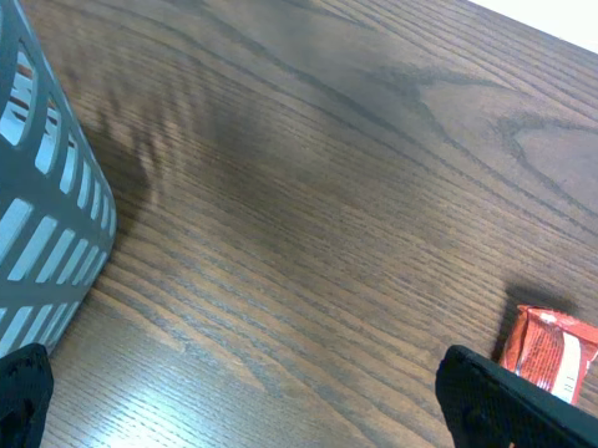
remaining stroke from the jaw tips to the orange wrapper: 117mm
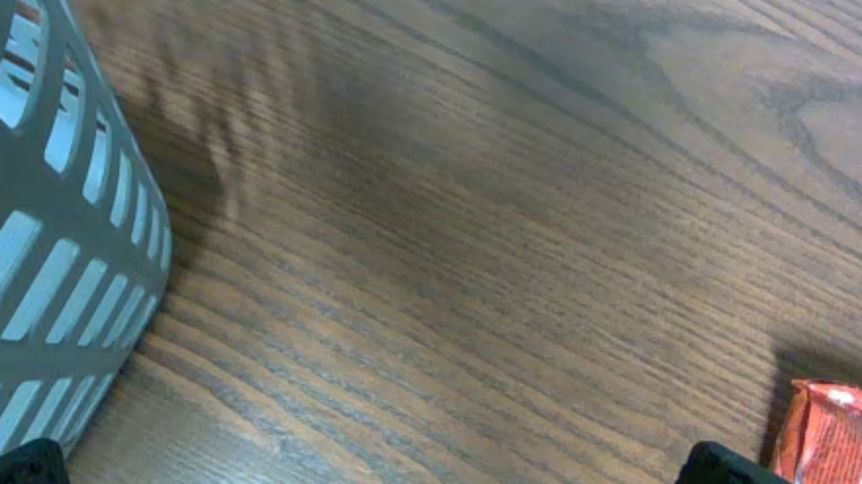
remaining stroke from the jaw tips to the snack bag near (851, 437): 119mm
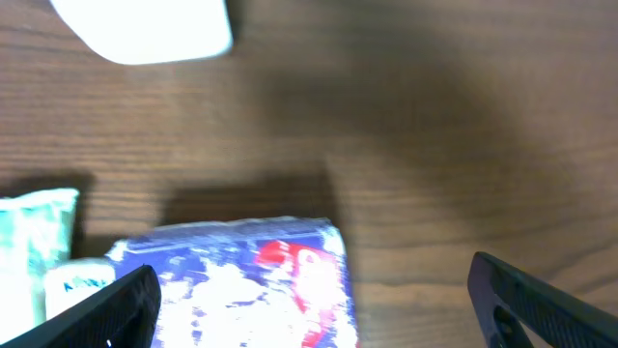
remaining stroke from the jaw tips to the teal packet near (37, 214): 83mm
